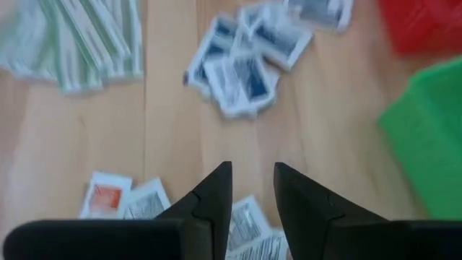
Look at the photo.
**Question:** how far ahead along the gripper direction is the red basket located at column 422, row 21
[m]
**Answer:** around 0.103m

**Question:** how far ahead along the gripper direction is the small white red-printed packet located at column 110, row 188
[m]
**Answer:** around 0.045m

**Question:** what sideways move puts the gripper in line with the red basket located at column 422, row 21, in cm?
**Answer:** 13.8cm to the right

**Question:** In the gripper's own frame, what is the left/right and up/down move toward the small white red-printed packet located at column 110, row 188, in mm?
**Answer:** 97mm to the left, 42mm down

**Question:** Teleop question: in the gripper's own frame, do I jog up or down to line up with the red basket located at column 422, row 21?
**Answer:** up

